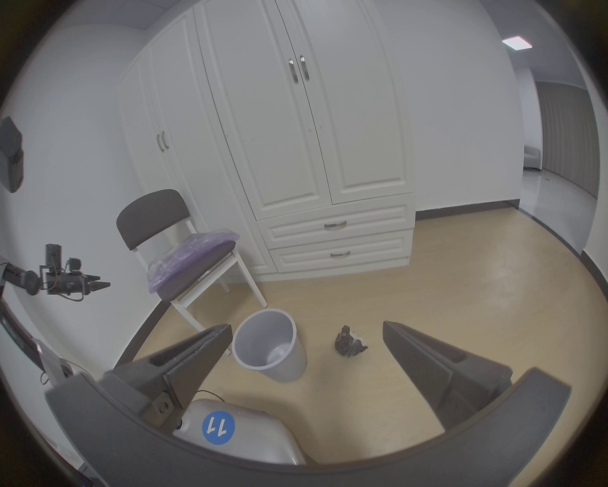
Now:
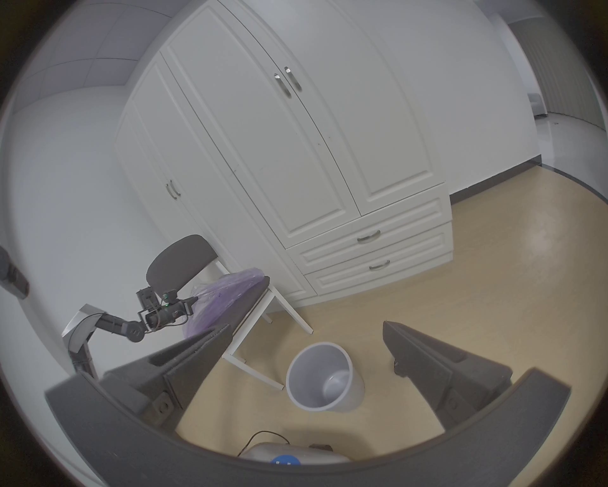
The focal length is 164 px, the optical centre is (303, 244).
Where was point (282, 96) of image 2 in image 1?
[290, 81]
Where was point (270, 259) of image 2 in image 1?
[240, 228]
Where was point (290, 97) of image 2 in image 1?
[296, 83]
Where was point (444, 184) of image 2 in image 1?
[413, 194]
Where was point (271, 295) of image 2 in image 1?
[233, 259]
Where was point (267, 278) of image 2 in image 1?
[233, 242]
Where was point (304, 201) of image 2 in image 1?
[284, 178]
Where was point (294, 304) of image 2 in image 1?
[254, 276]
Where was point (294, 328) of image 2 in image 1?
[250, 300]
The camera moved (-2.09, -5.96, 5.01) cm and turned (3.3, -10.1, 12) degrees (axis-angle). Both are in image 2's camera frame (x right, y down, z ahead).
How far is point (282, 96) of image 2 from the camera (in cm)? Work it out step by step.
In image 1: (290, 81)
Lens distortion: too large to triangulate
Estimated depth ≈ 47.2 cm
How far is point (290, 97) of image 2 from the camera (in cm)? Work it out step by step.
In image 1: (296, 83)
Lens distortion: too large to triangulate
Estimated depth ≈ 47.1 cm
